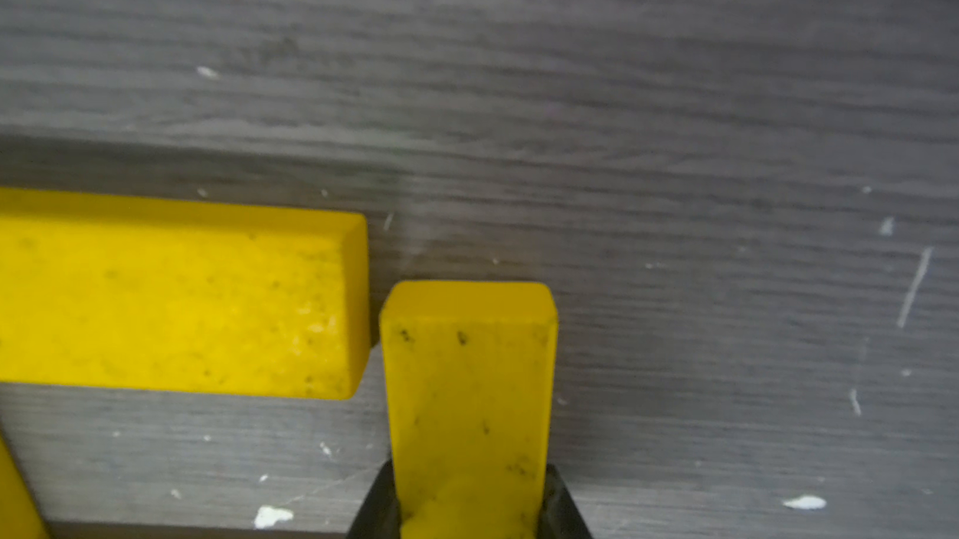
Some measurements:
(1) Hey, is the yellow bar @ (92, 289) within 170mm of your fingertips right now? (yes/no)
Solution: yes
